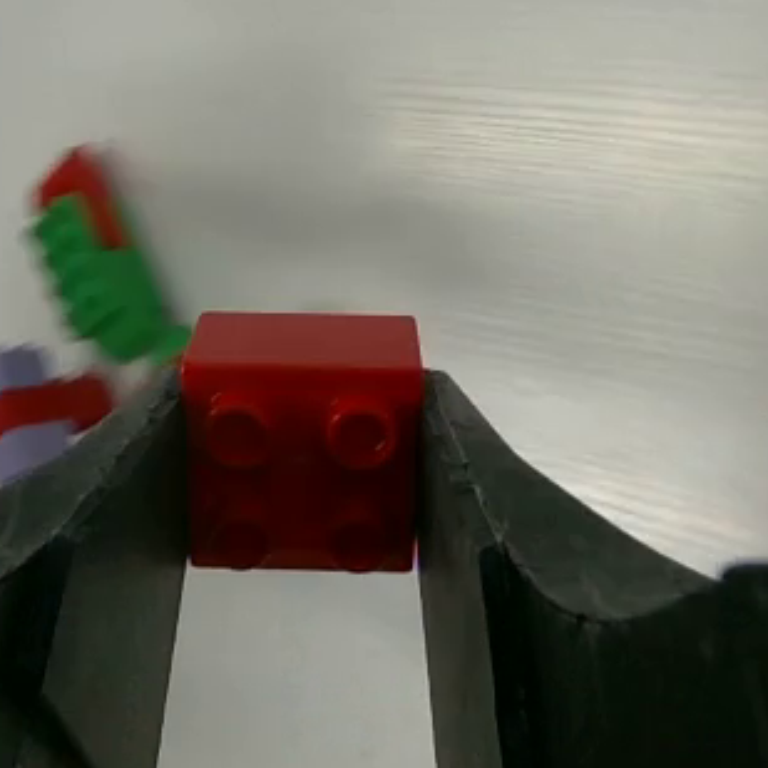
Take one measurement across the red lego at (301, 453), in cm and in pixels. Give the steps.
Real size ≈ 3.7 cm
Edge pixels: (299, 566), (304, 313)
Apparent size = √((304 - 299)² + (566 - 313)²) = 253 px
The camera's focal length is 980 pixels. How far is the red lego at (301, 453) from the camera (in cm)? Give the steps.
Depth = focal length · real size / apparent size = 980 · 3.7 / 253 = 14.3 cm
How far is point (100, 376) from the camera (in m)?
0.50
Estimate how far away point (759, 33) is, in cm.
31.1
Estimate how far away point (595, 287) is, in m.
0.35
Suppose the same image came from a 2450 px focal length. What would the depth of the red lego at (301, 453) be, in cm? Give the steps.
Depth = focal length · real size / apparent size = 2450 · 3.7 / 253 = 35.8 cm
